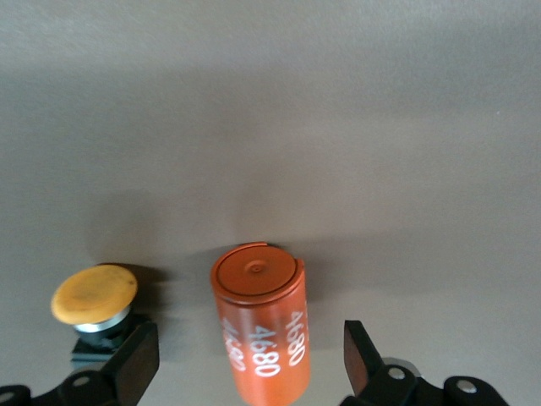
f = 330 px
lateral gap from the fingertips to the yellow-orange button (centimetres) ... left 8.1
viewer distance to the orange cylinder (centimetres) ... 15.0
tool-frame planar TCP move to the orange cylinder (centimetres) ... right 0.5, up 0.7
